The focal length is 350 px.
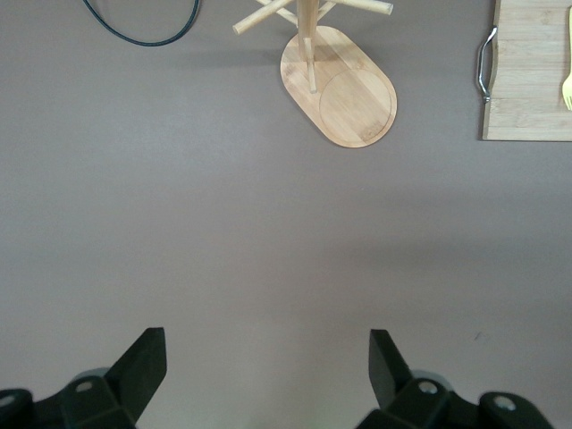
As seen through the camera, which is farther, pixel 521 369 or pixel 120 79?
pixel 521 369

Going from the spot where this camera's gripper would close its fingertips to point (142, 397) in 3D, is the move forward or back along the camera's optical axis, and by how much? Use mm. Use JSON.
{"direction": "back", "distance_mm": 35}

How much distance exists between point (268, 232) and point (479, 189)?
37.9 centimetres

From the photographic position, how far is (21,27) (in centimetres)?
58.7

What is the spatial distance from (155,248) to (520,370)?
72.6 centimetres

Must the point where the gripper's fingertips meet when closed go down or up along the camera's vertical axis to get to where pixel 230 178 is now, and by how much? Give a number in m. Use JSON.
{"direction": "up", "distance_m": 0.133}

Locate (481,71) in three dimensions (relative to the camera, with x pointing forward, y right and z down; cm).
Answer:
(56.9, 31.9, -24.3)

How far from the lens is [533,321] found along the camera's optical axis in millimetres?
635

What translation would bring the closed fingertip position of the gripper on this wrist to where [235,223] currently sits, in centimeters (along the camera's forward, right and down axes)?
(46.4, -8.6, -5.2)

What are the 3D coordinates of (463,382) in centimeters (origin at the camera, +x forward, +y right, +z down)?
(65.9, 33.5, 31.6)

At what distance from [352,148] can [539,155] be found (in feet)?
1.050

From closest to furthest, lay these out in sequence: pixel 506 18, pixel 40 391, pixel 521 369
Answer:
pixel 506 18 → pixel 521 369 → pixel 40 391

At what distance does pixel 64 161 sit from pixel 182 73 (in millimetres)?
268

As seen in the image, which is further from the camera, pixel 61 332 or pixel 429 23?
pixel 61 332

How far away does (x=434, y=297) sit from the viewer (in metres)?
0.635

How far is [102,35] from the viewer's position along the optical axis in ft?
1.920

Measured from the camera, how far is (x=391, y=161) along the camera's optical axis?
1.970 feet

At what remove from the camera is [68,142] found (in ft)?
2.019

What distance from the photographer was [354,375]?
0.666m

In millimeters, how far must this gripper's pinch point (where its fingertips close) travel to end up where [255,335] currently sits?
525

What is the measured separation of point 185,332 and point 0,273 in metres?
0.372

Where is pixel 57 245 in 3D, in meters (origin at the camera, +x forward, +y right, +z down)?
(0.646, -0.435, 0.051)

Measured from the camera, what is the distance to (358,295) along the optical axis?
0.640 m

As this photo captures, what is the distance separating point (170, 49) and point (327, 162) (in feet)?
1.081

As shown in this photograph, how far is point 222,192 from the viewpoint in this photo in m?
0.620

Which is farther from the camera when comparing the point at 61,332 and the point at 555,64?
the point at 61,332

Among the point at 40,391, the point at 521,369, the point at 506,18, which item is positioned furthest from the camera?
the point at 40,391
